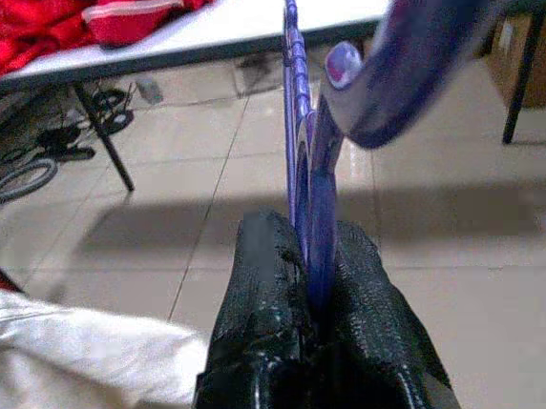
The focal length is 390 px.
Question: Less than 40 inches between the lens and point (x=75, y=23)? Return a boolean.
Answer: true

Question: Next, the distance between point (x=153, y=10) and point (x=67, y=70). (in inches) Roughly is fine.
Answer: 5 inches

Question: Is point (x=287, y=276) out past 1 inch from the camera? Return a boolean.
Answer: true

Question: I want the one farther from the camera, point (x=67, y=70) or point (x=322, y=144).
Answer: point (x=67, y=70)

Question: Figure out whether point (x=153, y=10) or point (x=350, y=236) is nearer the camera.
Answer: point (x=350, y=236)

